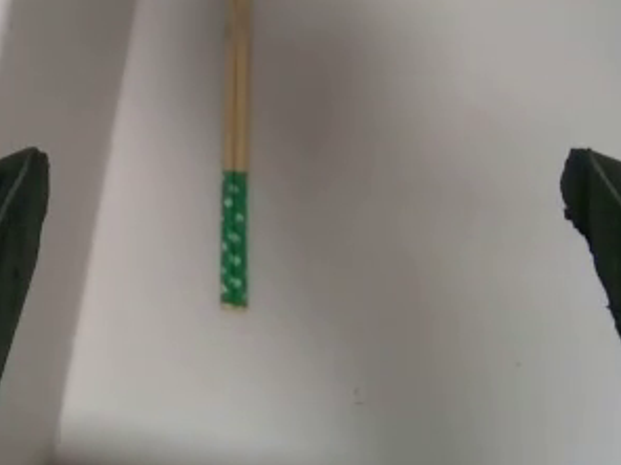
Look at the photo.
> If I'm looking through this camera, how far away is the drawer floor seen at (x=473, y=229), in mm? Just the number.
368
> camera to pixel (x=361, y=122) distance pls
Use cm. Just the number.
37.1
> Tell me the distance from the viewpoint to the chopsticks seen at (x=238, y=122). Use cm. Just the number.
36.7
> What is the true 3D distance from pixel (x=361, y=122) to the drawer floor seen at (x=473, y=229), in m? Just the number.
0.081
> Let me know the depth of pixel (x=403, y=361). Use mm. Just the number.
365
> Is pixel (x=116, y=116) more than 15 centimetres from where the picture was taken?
Yes.
